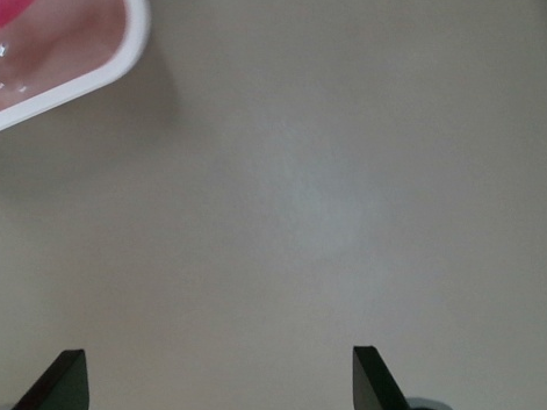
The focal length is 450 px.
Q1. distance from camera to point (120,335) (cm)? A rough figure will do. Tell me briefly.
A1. Point (120,335) is at a depth of 57 cm.

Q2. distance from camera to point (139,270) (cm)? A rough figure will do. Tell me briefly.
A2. Point (139,270) is at a depth of 55 cm.

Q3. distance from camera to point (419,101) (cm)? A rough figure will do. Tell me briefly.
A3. Point (419,101) is at a depth of 54 cm.

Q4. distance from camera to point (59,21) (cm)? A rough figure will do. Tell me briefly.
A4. Point (59,21) is at a depth of 47 cm.

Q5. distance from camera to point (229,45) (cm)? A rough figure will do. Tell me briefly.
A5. Point (229,45) is at a depth of 50 cm.

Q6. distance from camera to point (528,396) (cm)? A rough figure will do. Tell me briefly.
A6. Point (528,396) is at a depth of 67 cm.

